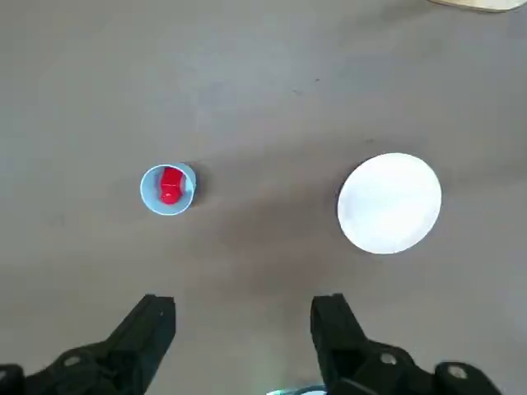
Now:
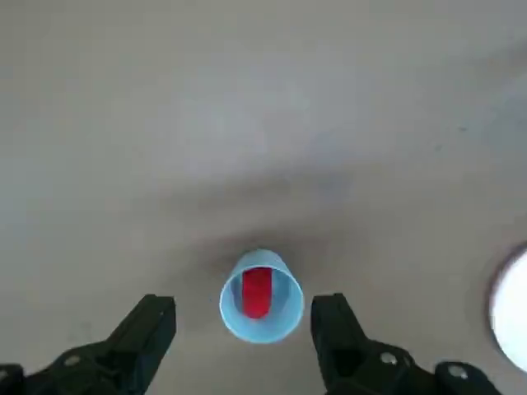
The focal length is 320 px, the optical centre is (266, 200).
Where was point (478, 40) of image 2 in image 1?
[327, 13]
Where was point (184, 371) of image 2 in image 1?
[132, 248]
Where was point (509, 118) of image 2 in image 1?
[351, 71]
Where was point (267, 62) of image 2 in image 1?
[176, 28]
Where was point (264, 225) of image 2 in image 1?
[181, 145]
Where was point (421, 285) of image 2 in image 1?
[292, 190]
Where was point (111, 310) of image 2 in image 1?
[79, 205]
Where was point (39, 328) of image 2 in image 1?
[30, 217]
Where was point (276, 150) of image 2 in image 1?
[186, 92]
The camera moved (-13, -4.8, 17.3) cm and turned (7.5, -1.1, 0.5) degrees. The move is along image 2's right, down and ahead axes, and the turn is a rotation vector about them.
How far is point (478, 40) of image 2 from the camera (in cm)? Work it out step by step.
In image 1: (327, 13)
Lens distortion: small
Corrected for the turn = (327, 13) rotated by (-7.5, 1.1, -0.5) degrees = (328, 64)
Parallax in x = 328 - 478 = -150 px
Pixels from centre = 328 - 266 = 62 px
Depth = (focal length · move right - pixels from centre · move ahead) / parallax = (320 · (-13) - 62 · 17.3) / (-150) = (-4160 - 1072.6) / (-150) = -5232.6 / (-150) = 34.9 cm
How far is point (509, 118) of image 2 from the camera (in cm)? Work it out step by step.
In image 1: (351, 71)
Lens distortion: small
Corrected for the turn = (351, 71) rotated by (-7.5, 1.1, -0.5) degrees = (353, 116)
Parallax in x = 353 - 509 = -156 px
Pixels from centre = 353 - 266 = 87 px
Depth = (focal length · move right - pixels from centre · move ahead) / parallax = (320 · (-13) - 87 · 17.3) / (-156) = (-4160 - 1505.1) / (-156) = -5665.1 / (-156) = 36.3 cm
